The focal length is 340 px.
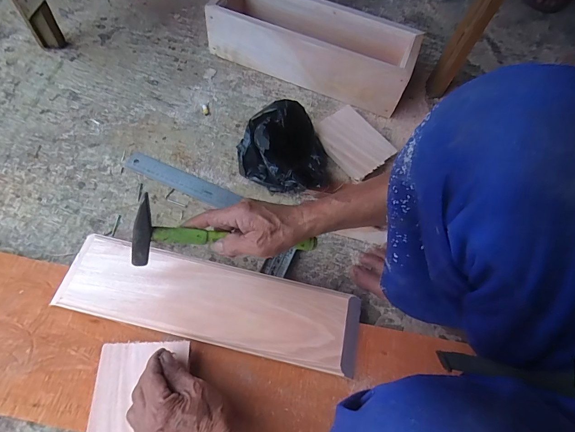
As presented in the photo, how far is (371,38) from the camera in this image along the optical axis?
0.741 meters

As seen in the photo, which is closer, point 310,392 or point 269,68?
point 310,392

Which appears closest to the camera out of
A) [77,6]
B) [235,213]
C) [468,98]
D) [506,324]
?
[468,98]

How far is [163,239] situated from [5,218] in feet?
1.147

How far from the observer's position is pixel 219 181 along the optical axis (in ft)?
2.059

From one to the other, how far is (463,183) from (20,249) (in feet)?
2.063

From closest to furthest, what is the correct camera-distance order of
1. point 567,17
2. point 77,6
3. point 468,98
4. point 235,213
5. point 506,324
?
point 468,98 < point 506,324 < point 235,213 < point 77,6 < point 567,17

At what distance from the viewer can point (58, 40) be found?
0.713 meters

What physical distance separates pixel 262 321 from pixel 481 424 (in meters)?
0.359

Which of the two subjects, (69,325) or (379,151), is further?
(379,151)

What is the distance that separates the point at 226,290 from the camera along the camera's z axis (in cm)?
49.0

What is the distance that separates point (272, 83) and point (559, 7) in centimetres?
92.7

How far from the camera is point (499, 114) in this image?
198 mm

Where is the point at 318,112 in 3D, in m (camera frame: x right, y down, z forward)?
(0.065, -0.222, 0.727)

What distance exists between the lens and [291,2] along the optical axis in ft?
2.360

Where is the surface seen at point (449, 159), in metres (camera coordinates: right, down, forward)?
(0.104, -0.037, 0.221)

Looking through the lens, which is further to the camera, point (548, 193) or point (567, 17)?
point (567, 17)

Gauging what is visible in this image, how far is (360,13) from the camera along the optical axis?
699 mm

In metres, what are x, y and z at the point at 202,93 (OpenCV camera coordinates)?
(-0.182, -0.261, 0.712)

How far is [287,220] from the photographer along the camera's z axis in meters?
0.411

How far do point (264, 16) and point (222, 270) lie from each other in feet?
1.969

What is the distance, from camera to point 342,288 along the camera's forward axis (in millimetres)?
570

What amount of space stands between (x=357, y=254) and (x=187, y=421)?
14.05 inches
